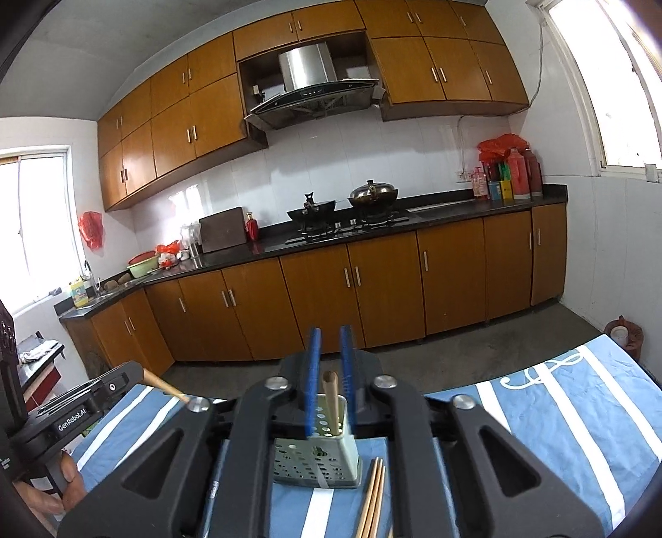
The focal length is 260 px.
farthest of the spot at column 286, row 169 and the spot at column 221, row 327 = The spot at column 286, row 169
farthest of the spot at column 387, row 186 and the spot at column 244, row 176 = The spot at column 244, row 176
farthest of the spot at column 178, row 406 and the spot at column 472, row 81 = The spot at column 472, row 81
